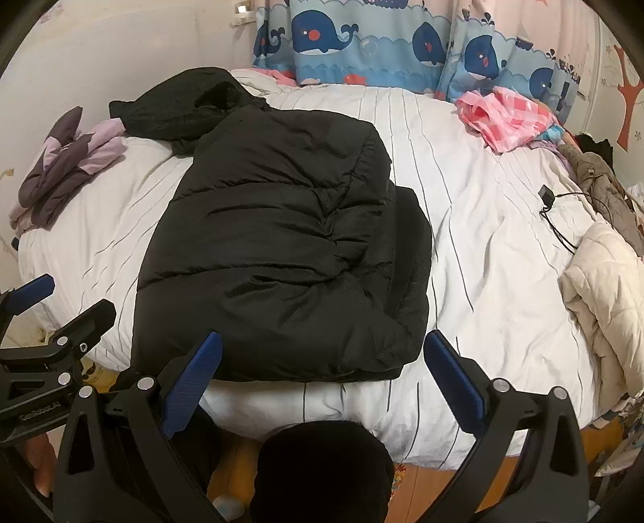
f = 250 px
**From the camera, how far is the spot at 133,172? [cm] Roughly is fine. Reply in plain English.**
The spot at 133,172 sits about 59 centimeters away.

**Tell me the distance from the camera to the spot at 246,207. [cm] Roughly is fine. Reply in plain English.**
The depth is 26 centimeters.

**Which has more distance from the camera: the spot at 220,283 or the spot at 181,208? Reply in plain English.**
I'd go with the spot at 181,208.

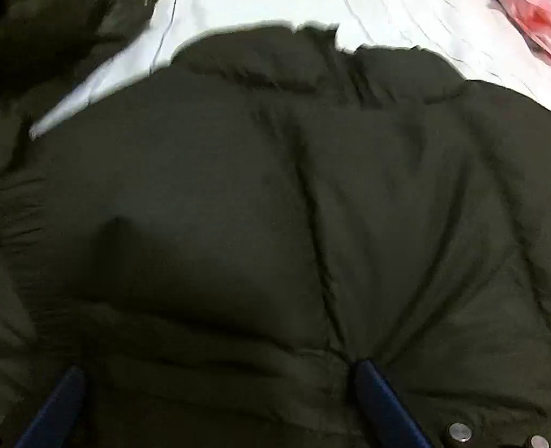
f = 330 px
**From the camera, how far is the spot at 199,49? [cm] Roughly is fine. Reply in plain English.**
The spot at 199,49 sits about 21 centimeters away.

**Tell me the distance from the camera to the spot at 437,195. [cm] Roughly is fine. Reply in plain English.**
The depth is 15 centimeters.

**Which has more distance from the camera: the spot at 319,151 or the spot at 251,436? Reply in plain English.**
I'd go with the spot at 319,151.

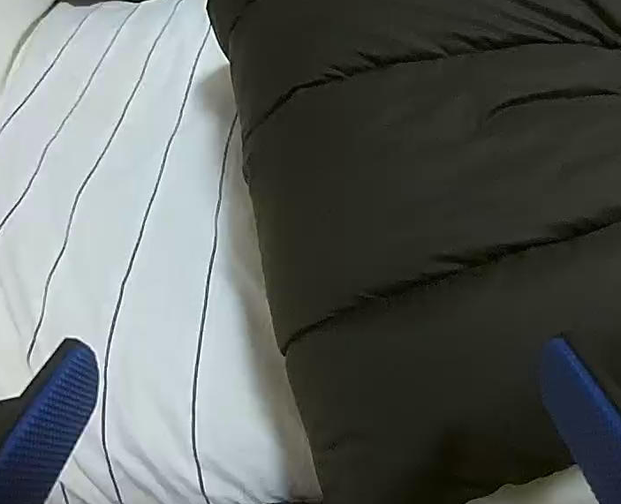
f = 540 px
**From the camera, how far is the spot at 470,397? [cm] Roughly is fine. Reply in plain English.**
The spot at 470,397 sits about 20 centimeters away.

**Tell me the distance from the camera to the white striped bed at 8,176. [cm] Roughly is fine. Reply in plain English.**
The depth is 49 centimeters.

**Which has more distance from the camera: the large black puffer jacket at 476,131 or the spot at 441,492? Reply in plain English.**
I'd go with the large black puffer jacket at 476,131.

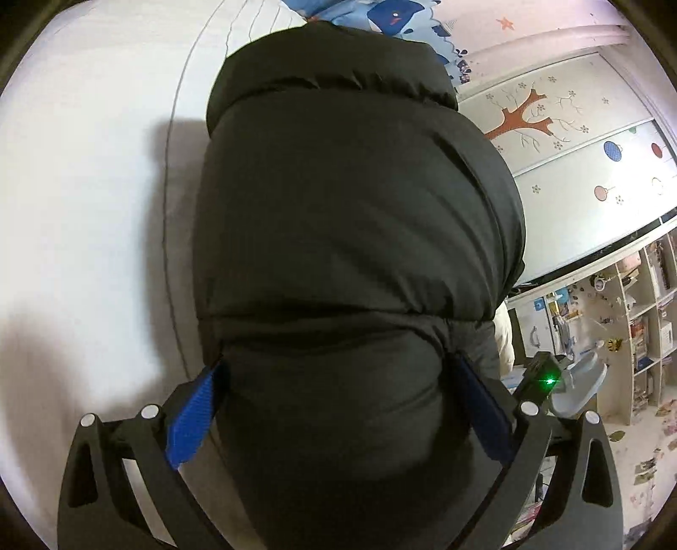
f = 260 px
**From the camera, how far is the spot at 521,159? [cm] Roughly is fine. Reply in plain English.**
The spot at 521,159 sits about 125 centimeters away.

**Tell me the distance from the camera to the spot at 541,186. [cm] Roughly is fine. Reply in plain English.**
The depth is 118 centimeters.

**Which has more distance from the camera: the spot at 454,380 or the spot at 470,76? Reply in plain English.**
I'd go with the spot at 470,76.

